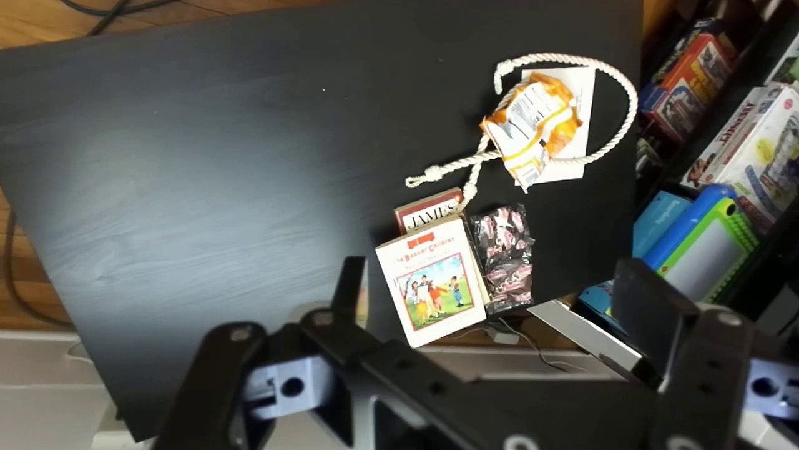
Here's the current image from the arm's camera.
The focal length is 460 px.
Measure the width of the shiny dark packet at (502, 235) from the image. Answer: 9cm
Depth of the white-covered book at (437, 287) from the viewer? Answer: 71cm
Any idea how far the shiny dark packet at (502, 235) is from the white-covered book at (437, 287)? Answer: 14cm
